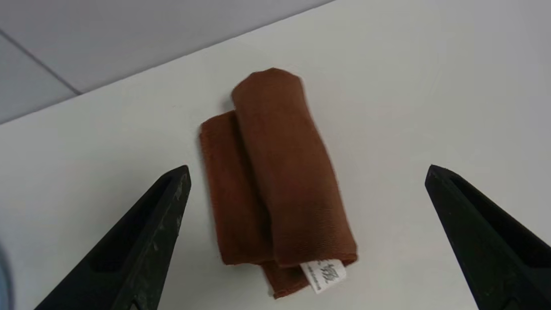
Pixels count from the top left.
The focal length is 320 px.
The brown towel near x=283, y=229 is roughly 4 inches across.
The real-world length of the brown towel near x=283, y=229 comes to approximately 7 inches.
